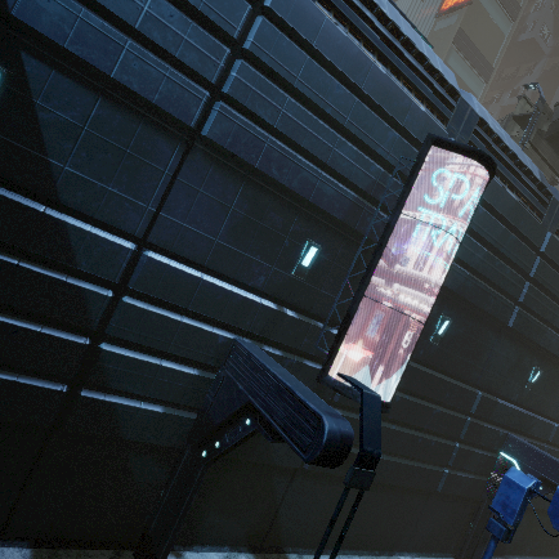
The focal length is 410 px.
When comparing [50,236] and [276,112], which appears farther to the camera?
[276,112]

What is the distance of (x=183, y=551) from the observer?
9628mm

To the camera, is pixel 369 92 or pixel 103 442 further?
pixel 369 92

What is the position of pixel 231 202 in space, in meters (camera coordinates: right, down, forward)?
(-1.00, -1.61, 8.49)

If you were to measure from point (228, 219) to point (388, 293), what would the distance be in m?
5.07

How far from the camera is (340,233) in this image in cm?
999

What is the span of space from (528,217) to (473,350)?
15.5 feet

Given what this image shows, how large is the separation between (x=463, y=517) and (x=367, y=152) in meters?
13.8

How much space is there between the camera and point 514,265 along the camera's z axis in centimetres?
1348

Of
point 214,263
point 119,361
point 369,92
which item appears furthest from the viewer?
point 369,92

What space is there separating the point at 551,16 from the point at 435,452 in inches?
2069

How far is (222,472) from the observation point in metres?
9.86

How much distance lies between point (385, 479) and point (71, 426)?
9.02 meters

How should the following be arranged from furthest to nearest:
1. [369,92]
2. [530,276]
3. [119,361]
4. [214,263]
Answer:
1. [530,276]
2. [369,92]
3. [214,263]
4. [119,361]

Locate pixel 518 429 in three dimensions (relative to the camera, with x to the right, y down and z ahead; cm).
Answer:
(898, 559, 1565)

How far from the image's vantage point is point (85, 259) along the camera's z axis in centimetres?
723

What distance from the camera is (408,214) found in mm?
10646

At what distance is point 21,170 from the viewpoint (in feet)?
21.9

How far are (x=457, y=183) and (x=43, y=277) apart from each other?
10.5 meters

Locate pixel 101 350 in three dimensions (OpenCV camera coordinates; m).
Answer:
(-3.29, 1.30, 7.72)

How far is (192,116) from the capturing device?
24.7 feet

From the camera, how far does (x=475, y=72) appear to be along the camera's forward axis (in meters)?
33.9

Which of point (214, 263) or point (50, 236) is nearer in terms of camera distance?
point (50, 236)
